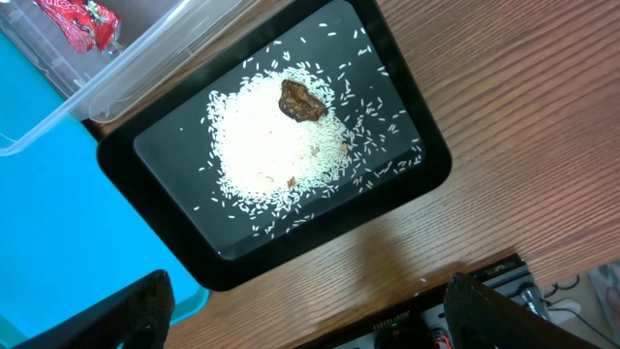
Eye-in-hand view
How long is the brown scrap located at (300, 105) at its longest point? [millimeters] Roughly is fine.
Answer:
43
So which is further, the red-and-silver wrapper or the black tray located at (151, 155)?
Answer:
black tray
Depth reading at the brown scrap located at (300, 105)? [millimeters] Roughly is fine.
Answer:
285
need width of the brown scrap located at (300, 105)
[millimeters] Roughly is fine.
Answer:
28
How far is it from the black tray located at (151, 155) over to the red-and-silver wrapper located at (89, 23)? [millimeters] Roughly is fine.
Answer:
127
